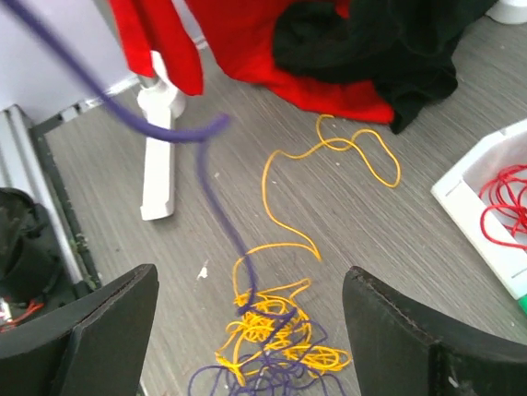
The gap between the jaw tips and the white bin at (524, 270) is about 10.7 inches.
